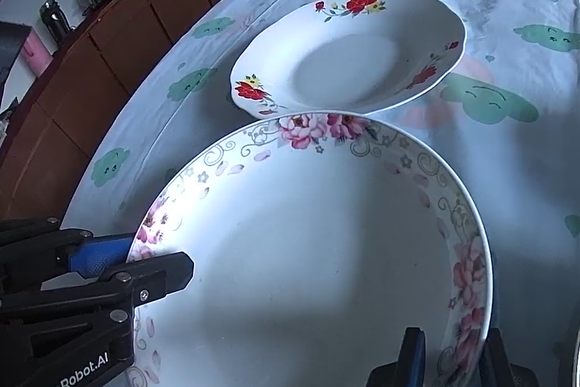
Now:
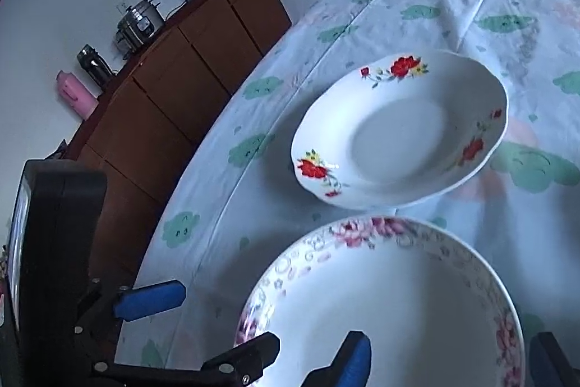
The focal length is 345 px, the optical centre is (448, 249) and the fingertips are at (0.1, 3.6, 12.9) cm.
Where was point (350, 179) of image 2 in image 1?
[288, 102]
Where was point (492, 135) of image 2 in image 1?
[445, 63]
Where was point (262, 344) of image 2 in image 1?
[171, 264]
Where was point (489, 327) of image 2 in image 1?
[447, 257]
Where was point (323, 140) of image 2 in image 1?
[265, 67]
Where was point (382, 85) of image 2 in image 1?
[335, 19]
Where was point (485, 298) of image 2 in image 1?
[446, 221]
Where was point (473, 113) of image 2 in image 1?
[428, 46]
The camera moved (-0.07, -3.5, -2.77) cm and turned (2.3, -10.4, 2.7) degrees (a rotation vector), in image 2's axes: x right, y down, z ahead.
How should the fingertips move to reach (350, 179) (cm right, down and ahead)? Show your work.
Match in image 1: (288, 102)
Lens distortion: too large to triangulate
Estimated depth ≈ 26.1 cm
Right of the camera ≈ -7.7 cm
Down from the camera ≈ -5.5 cm
Offset = (right, down, depth) − fingertips = (-7.7, -5.5, 26.1) − (0.1, 3.6, 12.9) = (-7.8, -9.1, 13.2) cm
Between the fingers? no
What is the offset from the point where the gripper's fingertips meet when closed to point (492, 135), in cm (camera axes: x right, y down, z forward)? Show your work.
Match in image 1: (445, 63)
Lens distortion: too large to triangulate
Estimated depth ≈ 23.5 cm
Right of the camera ≈ 3.2 cm
Down from the camera ≈ -8.1 cm
Offset = (right, down, depth) − fingertips = (3.2, -8.1, 23.5) − (0.1, 3.6, 12.9) = (3.1, -11.7, 10.6) cm
Between the fingers? no
